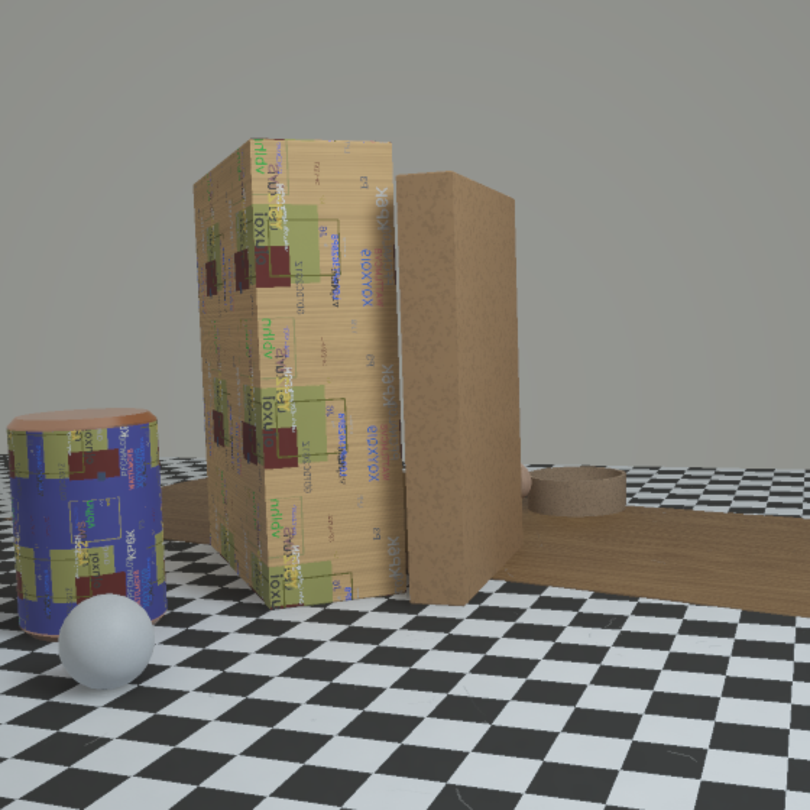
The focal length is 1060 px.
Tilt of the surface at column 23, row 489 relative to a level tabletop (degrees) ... 90
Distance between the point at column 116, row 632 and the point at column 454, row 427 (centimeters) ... 20.2
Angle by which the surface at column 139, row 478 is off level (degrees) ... 90
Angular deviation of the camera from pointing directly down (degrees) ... 85
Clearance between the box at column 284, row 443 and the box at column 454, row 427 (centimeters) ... 0.8
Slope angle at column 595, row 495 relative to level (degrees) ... 89
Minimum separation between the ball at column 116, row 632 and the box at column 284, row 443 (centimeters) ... 10.2
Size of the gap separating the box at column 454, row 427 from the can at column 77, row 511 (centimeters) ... 12.8
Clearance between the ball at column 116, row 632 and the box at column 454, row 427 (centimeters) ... 15.3
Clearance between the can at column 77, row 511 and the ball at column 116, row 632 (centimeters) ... 4.8
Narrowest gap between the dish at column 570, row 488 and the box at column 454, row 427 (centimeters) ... 10.6
